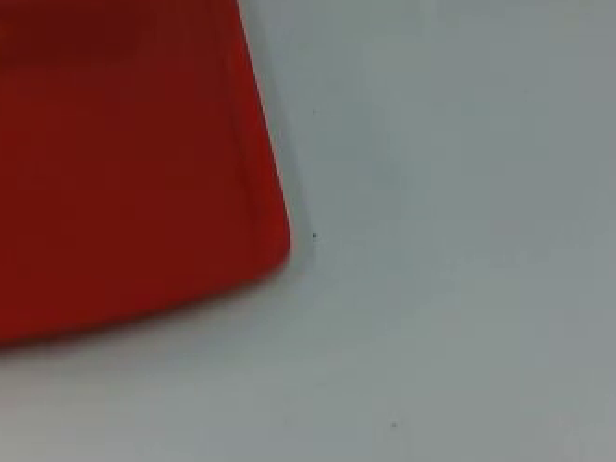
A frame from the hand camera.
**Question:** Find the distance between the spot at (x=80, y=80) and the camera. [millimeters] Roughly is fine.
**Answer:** 612 millimeters.

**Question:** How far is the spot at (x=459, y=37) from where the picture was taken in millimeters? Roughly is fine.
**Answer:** 628 millimeters.

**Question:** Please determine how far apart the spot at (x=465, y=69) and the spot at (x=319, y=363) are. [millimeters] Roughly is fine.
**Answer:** 208 millimeters.

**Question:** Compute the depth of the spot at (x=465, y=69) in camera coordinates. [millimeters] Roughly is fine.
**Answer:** 609 millimeters.

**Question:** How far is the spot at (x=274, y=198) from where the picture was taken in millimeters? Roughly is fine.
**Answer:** 531 millimeters.

